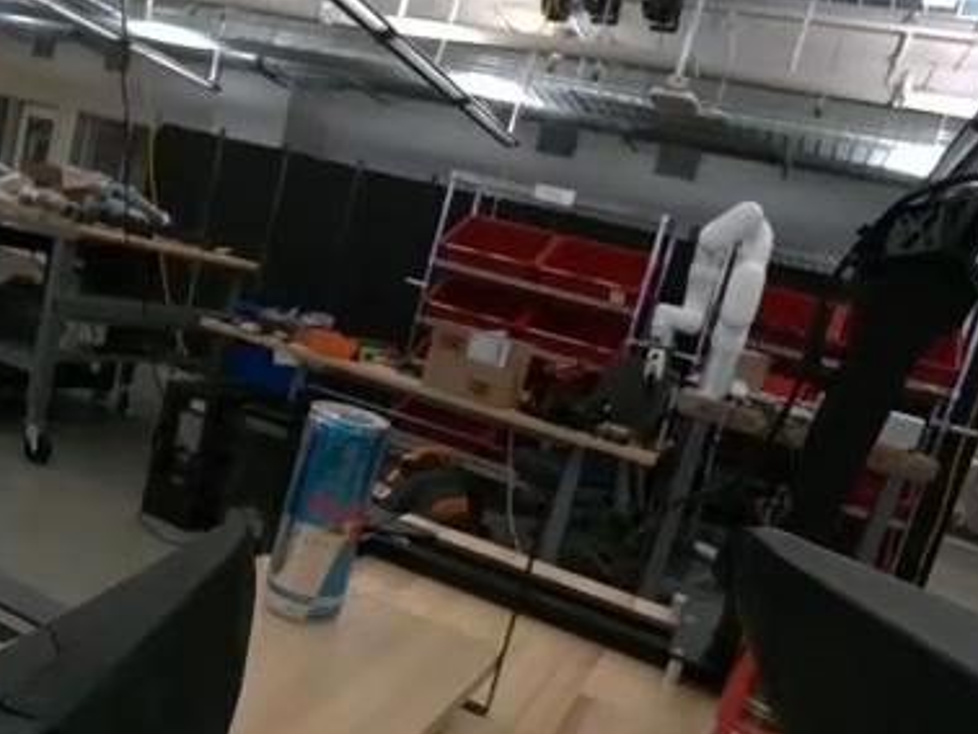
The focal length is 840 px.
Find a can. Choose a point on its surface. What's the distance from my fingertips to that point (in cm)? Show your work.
Where the fingertips would meet: at (515, 573), depth ≈ 11.0 cm
Can: at (342, 435), depth ≈ 52.2 cm
Forward = object depth - fingertip depth = 52.2 - 11.0 = 41.2 cm
Right of the fingertips ≈ -6.9 cm
Down from the fingertips ≈ -1.4 cm
Total distance = √(forward² + right² + down²) = √(41.2² + (-6.9)² + (-1.4)²) = 41.8 cm
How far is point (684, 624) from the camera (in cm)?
77.9
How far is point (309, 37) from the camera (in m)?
4.834
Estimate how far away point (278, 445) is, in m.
3.191
